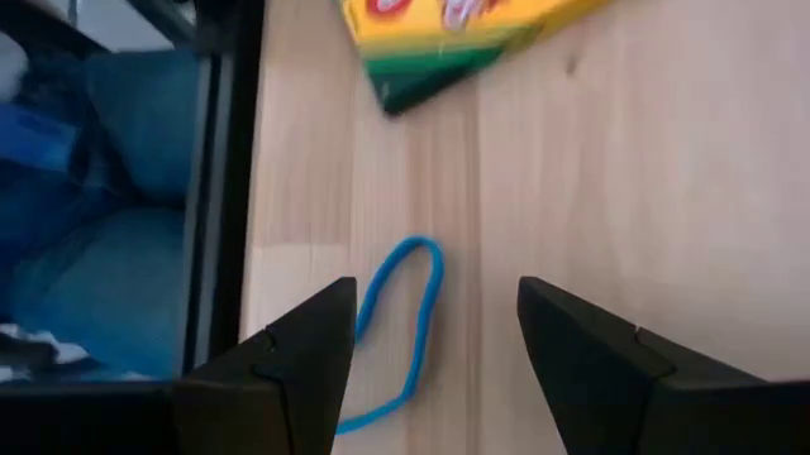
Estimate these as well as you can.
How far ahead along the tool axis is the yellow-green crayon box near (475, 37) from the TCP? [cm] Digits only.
5.1
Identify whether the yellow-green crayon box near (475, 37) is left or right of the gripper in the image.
right
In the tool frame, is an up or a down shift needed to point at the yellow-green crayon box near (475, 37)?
up
